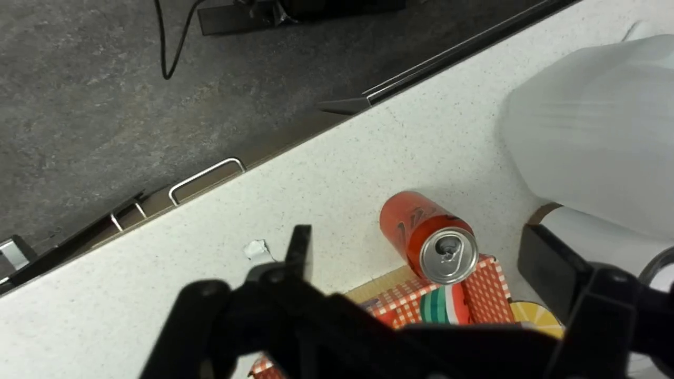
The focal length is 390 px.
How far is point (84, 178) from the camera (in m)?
1.218
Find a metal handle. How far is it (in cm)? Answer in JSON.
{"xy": [200, 174], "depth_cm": 52.1}
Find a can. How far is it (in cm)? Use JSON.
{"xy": [432, 237], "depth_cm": 33.8}
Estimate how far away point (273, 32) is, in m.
1.203
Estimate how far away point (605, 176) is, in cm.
31.9
